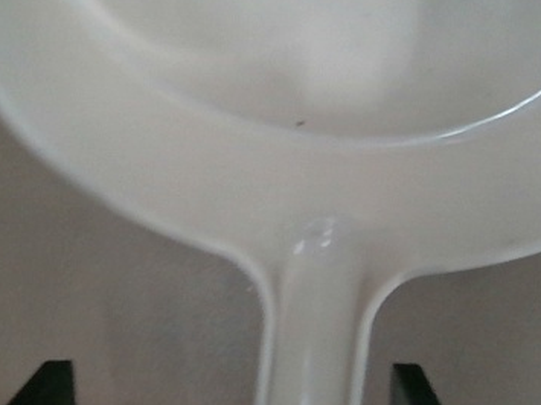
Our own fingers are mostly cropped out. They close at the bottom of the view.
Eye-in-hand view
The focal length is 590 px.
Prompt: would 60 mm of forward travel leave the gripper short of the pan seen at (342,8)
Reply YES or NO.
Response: NO

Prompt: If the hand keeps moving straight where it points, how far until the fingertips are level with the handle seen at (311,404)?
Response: 0.9 cm

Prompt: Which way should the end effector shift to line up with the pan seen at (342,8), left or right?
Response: right

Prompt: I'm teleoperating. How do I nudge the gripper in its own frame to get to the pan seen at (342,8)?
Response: 3.3 cm right, 11.5 cm up, 3.6 cm forward

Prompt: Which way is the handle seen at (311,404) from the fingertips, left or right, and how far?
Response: 2.3 cm right

